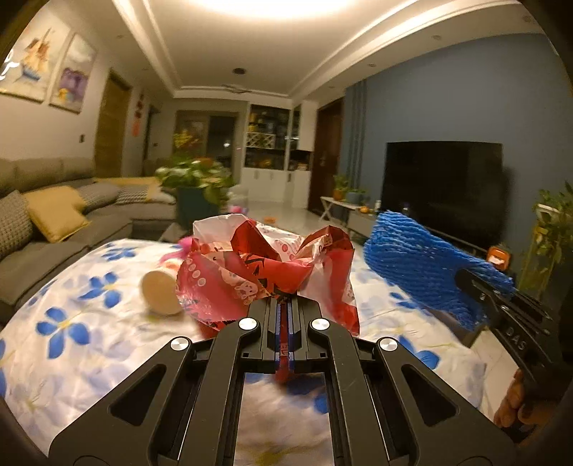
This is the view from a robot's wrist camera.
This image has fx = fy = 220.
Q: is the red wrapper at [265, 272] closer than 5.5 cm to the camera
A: no
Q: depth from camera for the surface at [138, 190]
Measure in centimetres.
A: about 183 cm
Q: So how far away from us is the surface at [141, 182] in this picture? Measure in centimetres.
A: about 201 cm
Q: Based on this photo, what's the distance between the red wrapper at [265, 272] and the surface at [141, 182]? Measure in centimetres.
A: about 252 cm
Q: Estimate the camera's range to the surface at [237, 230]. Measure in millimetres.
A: about 141 mm
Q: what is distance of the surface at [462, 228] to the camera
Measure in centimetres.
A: about 134 cm
